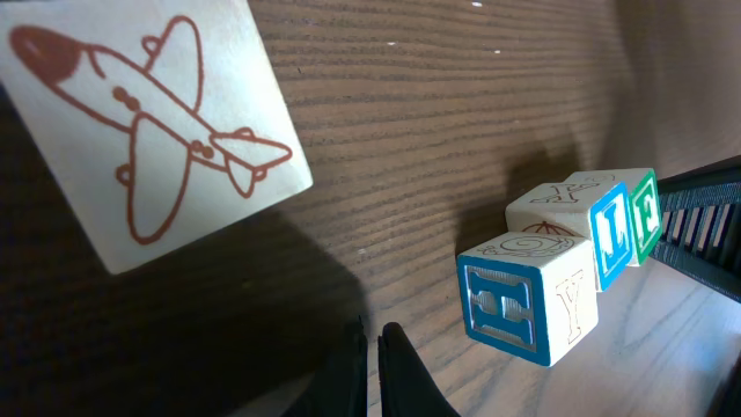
The cream-faced wooden cube at pixel x=526, y=272 measures 4.1 cm across.
The range from the camera to the cream-faced wooden cube at pixel x=526, y=272 is 10.2 cm.
